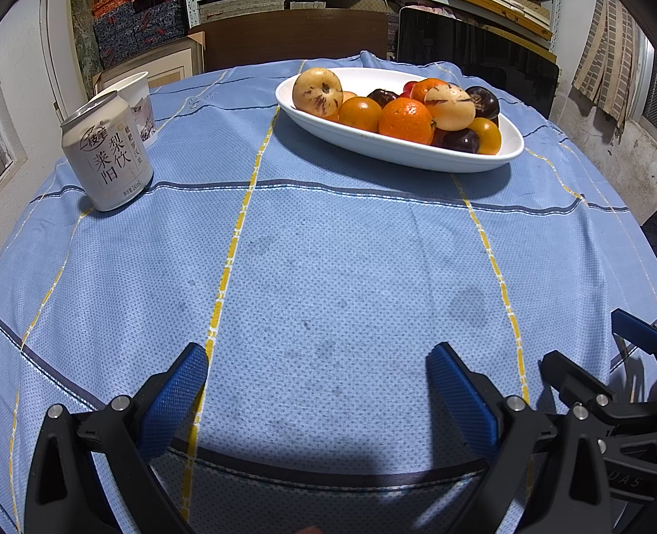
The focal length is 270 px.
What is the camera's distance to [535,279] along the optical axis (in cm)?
14.0

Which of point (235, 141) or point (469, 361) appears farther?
point (235, 141)

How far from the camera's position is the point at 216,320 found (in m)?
0.121

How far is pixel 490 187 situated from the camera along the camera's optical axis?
7.67 inches

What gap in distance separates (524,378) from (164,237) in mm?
227

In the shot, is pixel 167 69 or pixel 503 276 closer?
pixel 503 276

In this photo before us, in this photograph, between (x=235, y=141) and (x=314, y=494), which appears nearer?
(x=314, y=494)

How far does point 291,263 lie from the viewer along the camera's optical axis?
14.2 cm

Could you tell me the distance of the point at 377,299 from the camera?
13.1 centimetres

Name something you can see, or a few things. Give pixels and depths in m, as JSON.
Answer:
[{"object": "white cup", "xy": [137, 96], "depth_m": 0.181}, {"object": "blue tablecloth", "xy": [322, 268], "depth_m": 0.141}]

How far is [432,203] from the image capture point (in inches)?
6.89

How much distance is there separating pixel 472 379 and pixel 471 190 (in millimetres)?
162

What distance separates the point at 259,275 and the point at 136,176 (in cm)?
14.3

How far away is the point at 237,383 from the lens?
0.104 metres

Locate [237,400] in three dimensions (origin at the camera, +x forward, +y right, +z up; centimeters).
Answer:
(9.9, -3.8, -5.6)

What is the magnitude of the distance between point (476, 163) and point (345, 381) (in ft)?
0.531

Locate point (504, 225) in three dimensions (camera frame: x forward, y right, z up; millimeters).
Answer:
(168, 131, 31)

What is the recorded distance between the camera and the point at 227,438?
8.9cm
